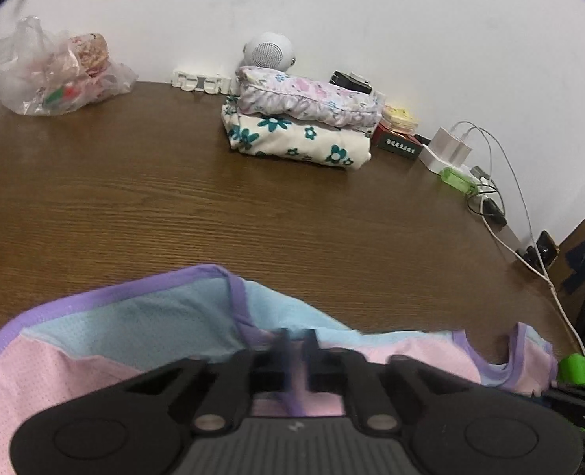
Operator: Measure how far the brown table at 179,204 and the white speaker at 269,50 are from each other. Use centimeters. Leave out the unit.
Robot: 31
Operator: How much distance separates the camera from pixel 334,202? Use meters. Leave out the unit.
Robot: 0.30
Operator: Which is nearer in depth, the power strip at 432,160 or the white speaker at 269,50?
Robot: white speaker
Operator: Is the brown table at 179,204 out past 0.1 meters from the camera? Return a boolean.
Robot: True
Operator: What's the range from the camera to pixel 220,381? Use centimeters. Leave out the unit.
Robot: 8
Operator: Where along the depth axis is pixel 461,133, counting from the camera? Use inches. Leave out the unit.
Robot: 23
